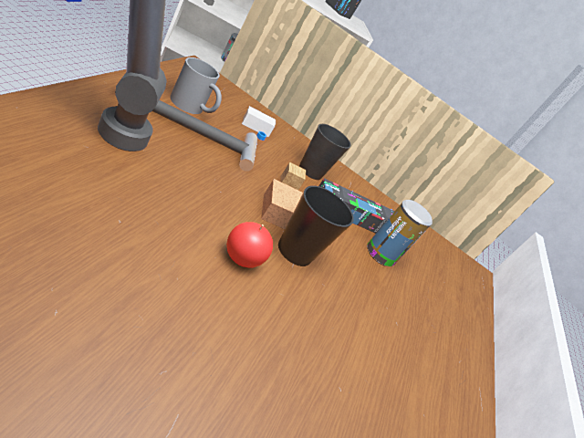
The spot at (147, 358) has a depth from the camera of 532 mm.
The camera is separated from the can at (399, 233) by 884 mm.
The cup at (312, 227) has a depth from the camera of 736 mm.
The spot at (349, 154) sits 1419 mm from the camera.
